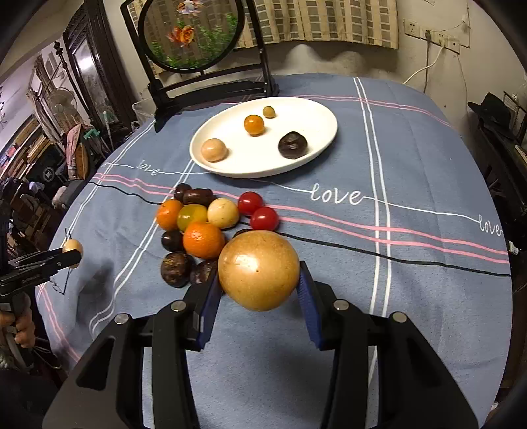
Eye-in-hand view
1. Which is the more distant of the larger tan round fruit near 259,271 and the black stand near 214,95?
the black stand
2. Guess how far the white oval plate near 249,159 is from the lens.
31.2cm
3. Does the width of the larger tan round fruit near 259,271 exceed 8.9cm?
no
